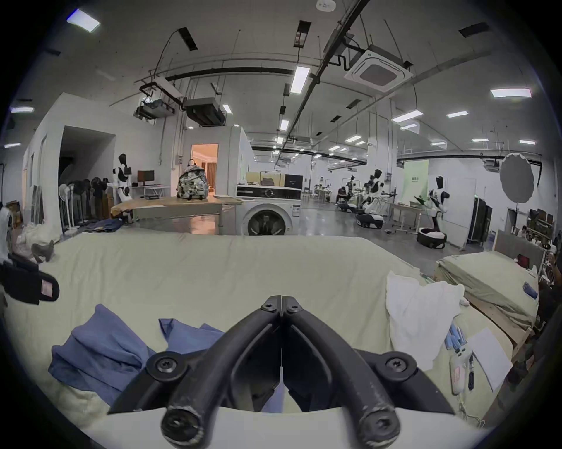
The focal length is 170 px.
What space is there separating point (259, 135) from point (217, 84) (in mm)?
3352

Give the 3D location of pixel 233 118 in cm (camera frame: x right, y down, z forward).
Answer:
(-226.8, -509.9, 671.5)

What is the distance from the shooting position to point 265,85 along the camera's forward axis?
5.240m

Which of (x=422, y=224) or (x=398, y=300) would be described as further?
(x=422, y=224)

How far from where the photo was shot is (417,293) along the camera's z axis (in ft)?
1.317

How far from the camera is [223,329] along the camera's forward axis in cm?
31.0

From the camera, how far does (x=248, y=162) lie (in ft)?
24.786

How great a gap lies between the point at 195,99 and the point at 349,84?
5608 millimetres

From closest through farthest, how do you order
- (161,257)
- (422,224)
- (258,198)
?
(161,257) → (258,198) → (422,224)

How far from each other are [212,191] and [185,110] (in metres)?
3.362

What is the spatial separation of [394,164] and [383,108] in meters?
2.449

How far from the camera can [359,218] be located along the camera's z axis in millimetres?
3998

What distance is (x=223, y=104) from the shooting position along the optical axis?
20.095ft

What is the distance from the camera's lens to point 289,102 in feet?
21.186

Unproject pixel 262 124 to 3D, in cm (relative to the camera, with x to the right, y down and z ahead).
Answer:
(-90.5, -494.7, 719.6)

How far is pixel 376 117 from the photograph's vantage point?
202.44 inches

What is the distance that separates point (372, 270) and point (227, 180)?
623.0 cm

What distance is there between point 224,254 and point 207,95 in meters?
8.018

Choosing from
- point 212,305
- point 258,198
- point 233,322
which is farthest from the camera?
point 258,198

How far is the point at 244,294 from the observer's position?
440 mm

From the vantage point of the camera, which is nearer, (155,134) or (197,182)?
(197,182)

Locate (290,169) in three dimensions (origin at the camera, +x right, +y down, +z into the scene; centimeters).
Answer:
(45.4, -268.2, 777.4)

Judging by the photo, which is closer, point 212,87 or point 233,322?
point 233,322
